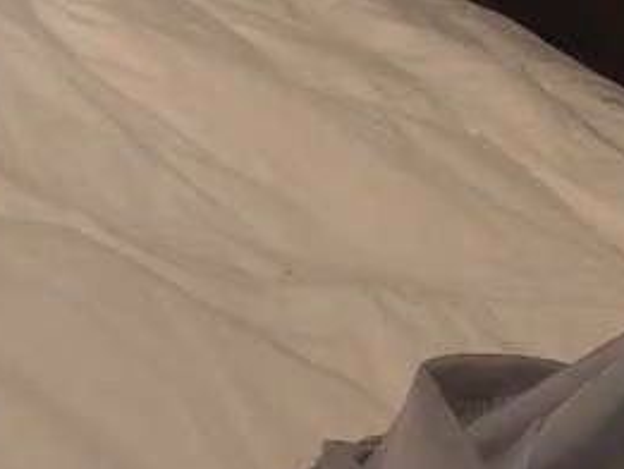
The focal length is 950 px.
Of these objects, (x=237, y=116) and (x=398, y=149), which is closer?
(x=237, y=116)

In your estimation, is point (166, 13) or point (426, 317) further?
point (166, 13)

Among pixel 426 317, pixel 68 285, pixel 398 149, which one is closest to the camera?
pixel 68 285

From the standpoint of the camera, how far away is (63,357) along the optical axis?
0.283 m

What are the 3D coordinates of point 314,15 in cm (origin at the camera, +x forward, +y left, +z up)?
(126.9, -0.4, 28.1)

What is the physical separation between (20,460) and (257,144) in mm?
383

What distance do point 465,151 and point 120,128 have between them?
0.414 metres

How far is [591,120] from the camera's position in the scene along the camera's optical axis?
1.146m

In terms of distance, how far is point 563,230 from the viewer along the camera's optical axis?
779 millimetres

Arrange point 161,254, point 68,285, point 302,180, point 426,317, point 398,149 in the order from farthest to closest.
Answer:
1. point 398,149
2. point 302,180
3. point 426,317
4. point 161,254
5. point 68,285

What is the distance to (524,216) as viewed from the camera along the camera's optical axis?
2.484ft

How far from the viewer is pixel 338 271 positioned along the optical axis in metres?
0.488

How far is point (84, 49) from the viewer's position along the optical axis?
0.584 meters

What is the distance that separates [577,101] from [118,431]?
1026 millimetres

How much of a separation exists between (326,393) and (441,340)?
0.425ft

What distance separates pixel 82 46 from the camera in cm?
58.6

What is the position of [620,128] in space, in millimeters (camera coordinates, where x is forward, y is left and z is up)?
(1152, -370, 126)

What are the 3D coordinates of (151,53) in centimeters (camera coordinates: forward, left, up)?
(62.7, 10.3, 11.5)

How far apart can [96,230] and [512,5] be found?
2.092 m

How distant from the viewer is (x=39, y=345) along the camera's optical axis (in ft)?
0.925

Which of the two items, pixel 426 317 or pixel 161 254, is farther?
pixel 426 317

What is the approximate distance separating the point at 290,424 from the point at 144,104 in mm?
295

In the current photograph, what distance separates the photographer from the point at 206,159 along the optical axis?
1.789 feet
